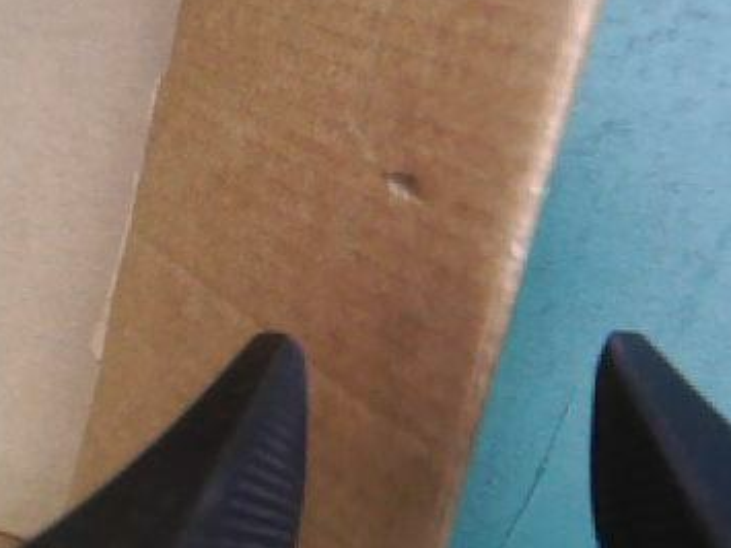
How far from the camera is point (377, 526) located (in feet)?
0.47

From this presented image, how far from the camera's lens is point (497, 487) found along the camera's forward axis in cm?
24.5

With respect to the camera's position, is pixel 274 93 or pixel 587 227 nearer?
pixel 274 93

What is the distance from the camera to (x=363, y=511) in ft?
0.47

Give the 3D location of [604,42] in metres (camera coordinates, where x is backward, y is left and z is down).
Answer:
(-0.220, -0.053, -0.051)

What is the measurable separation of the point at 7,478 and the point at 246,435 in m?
0.17

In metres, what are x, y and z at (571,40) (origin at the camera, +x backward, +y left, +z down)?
(-0.113, -0.024, -0.027)

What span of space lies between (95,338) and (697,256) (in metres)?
0.14

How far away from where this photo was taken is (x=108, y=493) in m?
0.09

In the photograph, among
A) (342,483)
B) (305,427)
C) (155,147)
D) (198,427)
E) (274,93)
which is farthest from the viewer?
(155,147)

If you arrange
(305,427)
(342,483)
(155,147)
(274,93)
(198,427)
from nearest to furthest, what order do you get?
(198,427)
(305,427)
(342,483)
(274,93)
(155,147)

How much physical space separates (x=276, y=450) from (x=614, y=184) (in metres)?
0.14

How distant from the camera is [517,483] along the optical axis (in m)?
0.24

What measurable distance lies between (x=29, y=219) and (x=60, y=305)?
0.83 inches

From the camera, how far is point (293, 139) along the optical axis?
0.541ft

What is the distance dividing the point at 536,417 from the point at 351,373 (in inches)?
4.10

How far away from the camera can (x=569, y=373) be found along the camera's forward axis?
0.24 metres

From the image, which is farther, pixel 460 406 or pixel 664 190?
pixel 664 190

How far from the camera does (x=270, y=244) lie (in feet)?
0.56

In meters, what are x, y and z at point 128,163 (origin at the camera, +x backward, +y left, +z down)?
(-0.234, 0.054, -0.025)

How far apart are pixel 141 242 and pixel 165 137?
0.02 meters

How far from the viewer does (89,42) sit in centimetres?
22.8

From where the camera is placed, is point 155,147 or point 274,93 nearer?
point 274,93
